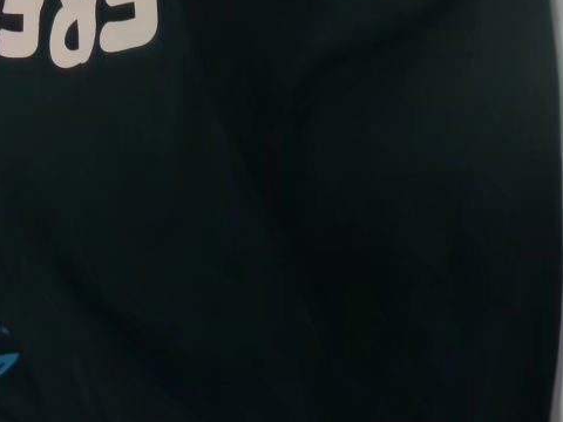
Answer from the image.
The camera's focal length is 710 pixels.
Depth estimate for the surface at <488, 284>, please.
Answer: ~207 millimetres
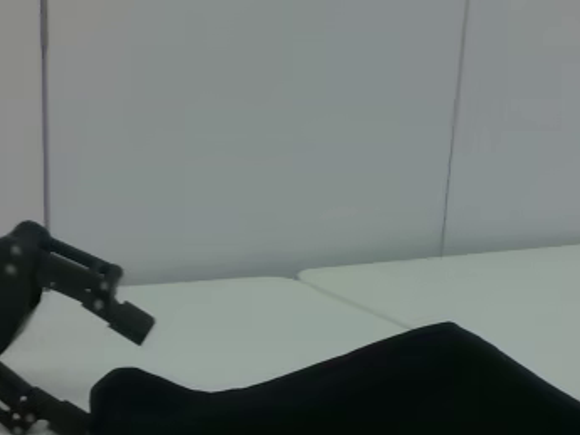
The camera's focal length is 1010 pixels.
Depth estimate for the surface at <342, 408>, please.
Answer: ~532 millimetres
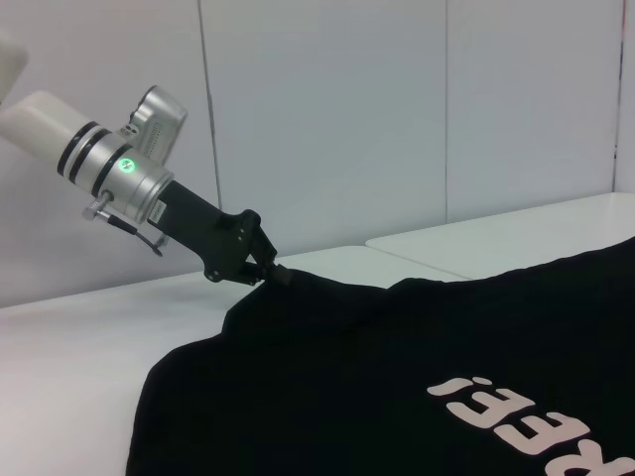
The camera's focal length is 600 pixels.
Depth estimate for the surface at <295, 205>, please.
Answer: ~879 millimetres
